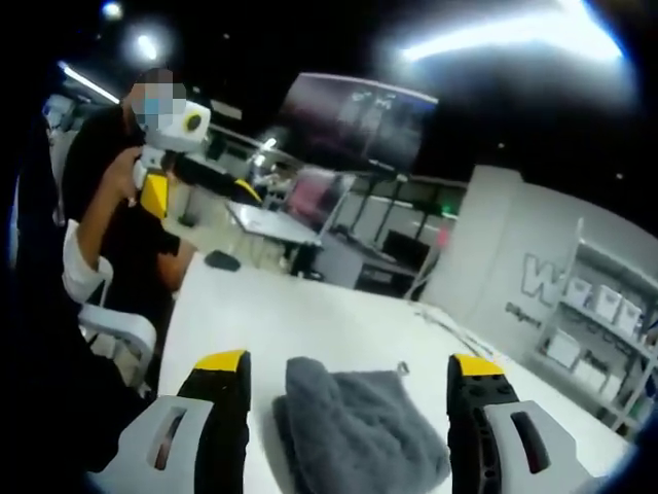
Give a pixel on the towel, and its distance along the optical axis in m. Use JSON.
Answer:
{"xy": [360, 427], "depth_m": 0.166}

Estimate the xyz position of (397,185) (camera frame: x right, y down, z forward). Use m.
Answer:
(1.225, -1.591, 4.625)

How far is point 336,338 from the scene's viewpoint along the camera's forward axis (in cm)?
44.8

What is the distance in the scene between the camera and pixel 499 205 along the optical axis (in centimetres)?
222.3

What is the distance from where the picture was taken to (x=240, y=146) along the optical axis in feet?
13.159

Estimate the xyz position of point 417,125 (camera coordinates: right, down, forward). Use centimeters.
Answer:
(25.1, -44.0, 60.6)

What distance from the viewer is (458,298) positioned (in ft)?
8.020

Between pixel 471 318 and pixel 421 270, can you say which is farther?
pixel 421 270

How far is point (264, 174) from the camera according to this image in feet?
13.917

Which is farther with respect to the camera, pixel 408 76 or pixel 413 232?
pixel 413 232

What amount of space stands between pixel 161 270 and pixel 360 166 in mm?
770

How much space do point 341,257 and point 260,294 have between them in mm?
2071

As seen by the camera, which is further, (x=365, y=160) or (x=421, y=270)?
(x=421, y=270)

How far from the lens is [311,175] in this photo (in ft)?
2.763

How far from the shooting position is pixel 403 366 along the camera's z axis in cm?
29.4

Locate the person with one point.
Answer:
[113,226]

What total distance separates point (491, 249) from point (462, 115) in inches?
68.35

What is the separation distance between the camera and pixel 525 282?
1.906 meters

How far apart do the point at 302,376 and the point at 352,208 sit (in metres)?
5.636
